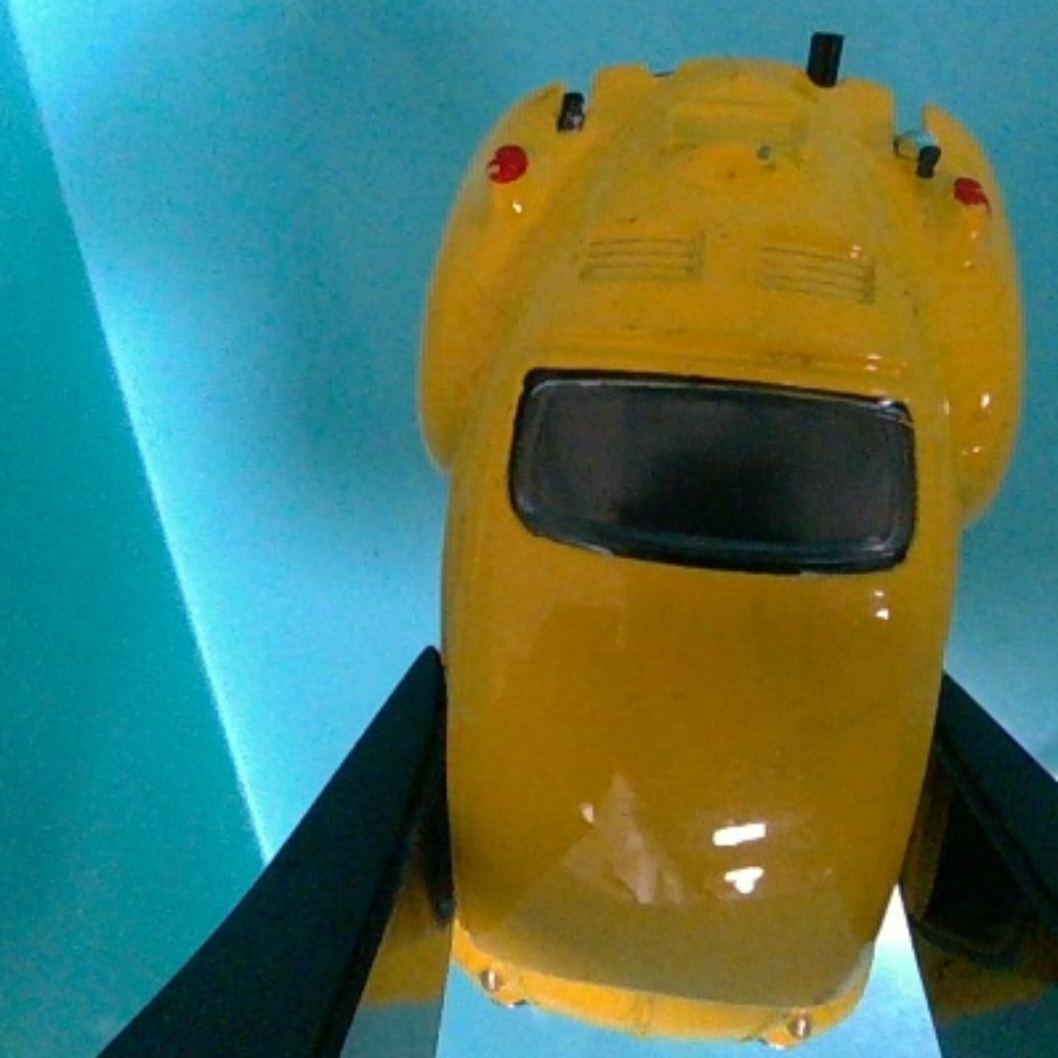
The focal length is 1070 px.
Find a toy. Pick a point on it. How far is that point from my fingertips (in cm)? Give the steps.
Where the fingertips would meet: pixel (647, 659), depth ≈ 10.2 cm
Toy: pixel (724, 354), depth ≈ 7.0 cm
Forward = object depth − fingertip depth = 7.0 − 10.2 = -3.2 cm
Right of the fingertips ≈ 0.2 cm
Down from the fingertips ≈ -2.7 cm
Straight-line distance = √(forward² + right² + down²) = √((-3.2)² + 0.2² + (-2.7)²) = 4.2 cm
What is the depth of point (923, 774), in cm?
7.7
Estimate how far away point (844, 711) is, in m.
0.07
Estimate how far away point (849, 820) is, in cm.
7.2
